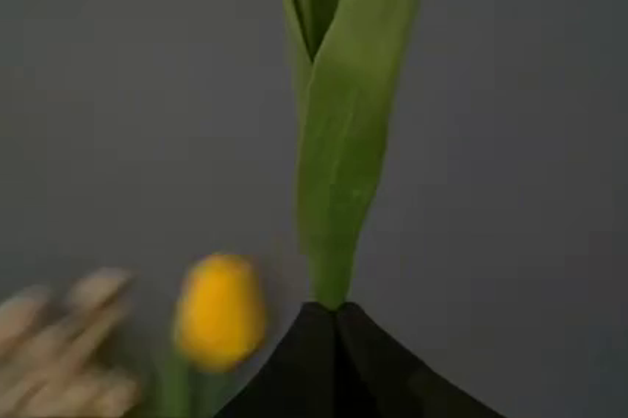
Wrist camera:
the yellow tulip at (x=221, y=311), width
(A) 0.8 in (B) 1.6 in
B
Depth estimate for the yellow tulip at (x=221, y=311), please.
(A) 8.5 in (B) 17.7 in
A
